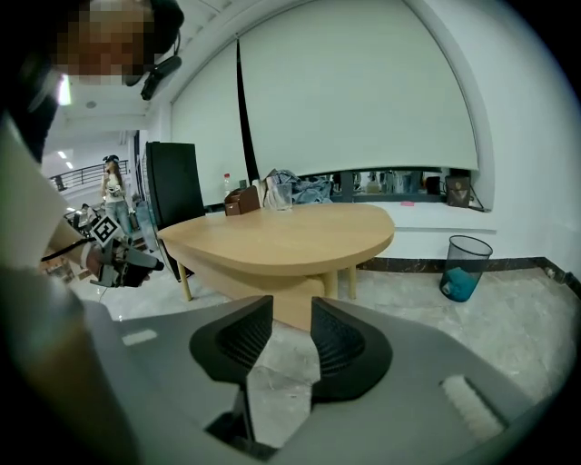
1. Point to the table, then give the depth in centimeters.
(290, 237), 21.8 centimeters
